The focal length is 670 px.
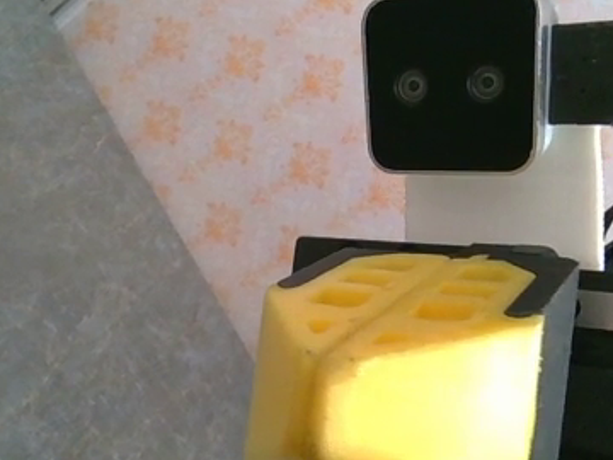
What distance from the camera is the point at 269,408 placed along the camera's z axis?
4.00 inches

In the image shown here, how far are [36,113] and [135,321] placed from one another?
222 millimetres

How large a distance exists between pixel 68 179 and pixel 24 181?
2.37 inches

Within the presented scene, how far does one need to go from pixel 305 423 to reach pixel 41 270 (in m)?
0.469

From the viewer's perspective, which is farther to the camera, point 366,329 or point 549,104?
point 549,104

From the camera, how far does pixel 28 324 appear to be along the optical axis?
463 mm

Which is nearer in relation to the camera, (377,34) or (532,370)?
(532,370)

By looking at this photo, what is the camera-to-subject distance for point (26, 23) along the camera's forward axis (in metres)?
0.724

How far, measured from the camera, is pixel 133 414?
0.502 meters

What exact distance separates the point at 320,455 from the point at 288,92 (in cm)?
69.2

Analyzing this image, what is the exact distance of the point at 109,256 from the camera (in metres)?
0.603

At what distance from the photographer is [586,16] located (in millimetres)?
660

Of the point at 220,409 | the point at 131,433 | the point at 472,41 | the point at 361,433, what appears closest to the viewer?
the point at 361,433

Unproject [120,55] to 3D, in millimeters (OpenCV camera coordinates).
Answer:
(-222, -206, 821)

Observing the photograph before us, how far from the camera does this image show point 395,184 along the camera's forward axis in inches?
28.21

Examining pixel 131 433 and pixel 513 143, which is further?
pixel 131 433

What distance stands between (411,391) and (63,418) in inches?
15.93

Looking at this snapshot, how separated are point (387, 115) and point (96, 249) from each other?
0.470m

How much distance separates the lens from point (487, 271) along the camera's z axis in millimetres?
129

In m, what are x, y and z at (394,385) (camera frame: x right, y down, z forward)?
(0.012, 0.021, 0.089)

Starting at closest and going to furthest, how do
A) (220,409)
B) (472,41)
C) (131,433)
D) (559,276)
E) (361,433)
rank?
(361,433)
(559,276)
(472,41)
(131,433)
(220,409)

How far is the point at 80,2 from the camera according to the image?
827 millimetres

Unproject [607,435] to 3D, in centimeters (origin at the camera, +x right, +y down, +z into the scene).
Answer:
(6.6, 4.5, 14.1)
